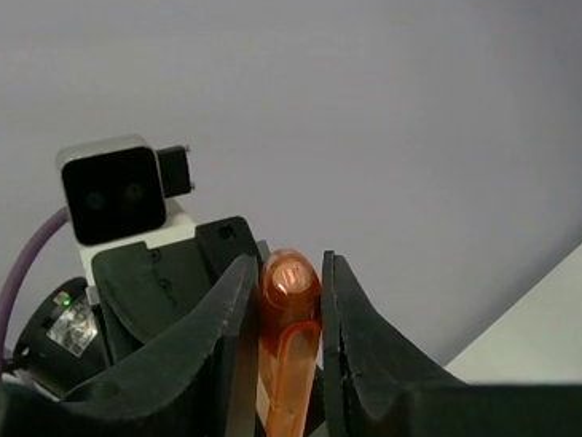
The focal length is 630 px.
[INFO] foreground pick, the surface at x=445, y=311 vs the surface at x=99, y=131: the surface at x=99, y=131
[INFO] the surface at x=193, y=147 distance to camera: 0.721 m
[INFO] depth reading for the surface at x=346, y=42: 0.727 m
